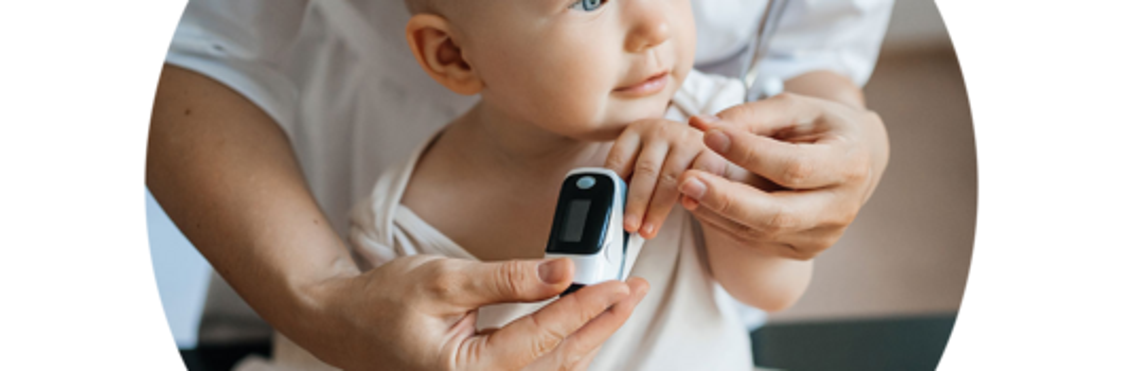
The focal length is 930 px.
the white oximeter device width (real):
4.1 centimeters
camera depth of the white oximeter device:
42.2 centimeters
